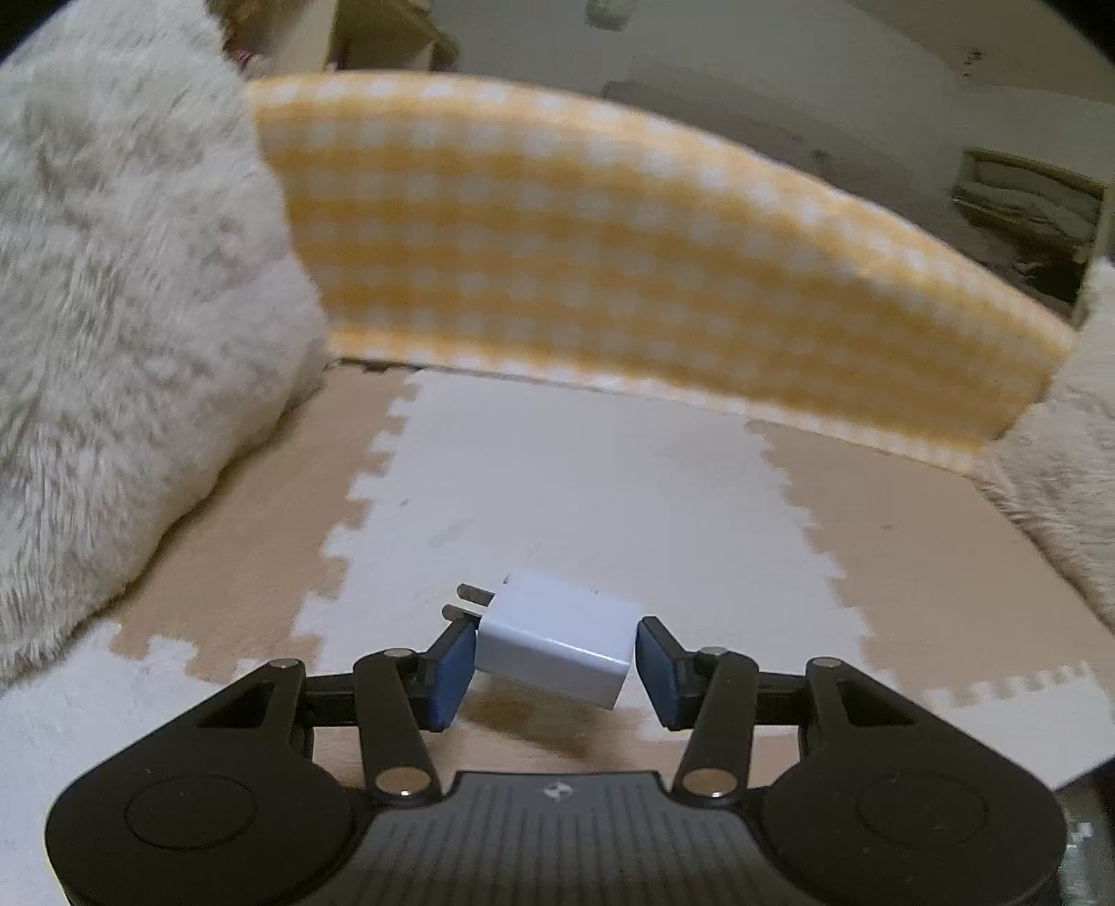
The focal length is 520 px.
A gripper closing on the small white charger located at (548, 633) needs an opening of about 0.044 meters.
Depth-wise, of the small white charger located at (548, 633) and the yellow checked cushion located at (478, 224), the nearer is the small white charger.
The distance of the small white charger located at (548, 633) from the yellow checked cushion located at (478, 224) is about 0.305 meters.
